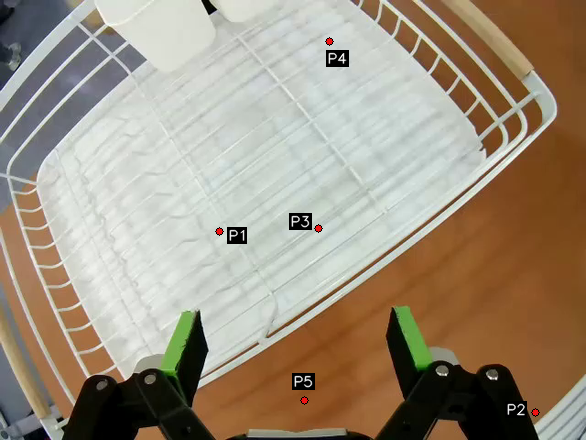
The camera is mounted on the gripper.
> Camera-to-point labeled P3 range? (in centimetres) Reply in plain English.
I'd say 29.6 cm.
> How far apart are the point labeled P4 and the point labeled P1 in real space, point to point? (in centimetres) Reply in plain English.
It's about 22.8 cm.
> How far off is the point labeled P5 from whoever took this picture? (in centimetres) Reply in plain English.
Looks like 28.1 cm.
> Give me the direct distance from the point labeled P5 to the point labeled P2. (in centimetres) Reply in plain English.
I'd say 25.3 cm.
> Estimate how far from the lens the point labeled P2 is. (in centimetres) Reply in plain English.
Looks like 24.4 cm.
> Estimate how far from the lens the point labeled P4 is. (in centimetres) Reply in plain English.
Approximately 31.6 cm.
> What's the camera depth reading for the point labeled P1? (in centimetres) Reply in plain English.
Roughly 30.8 cm from the viewpoint.
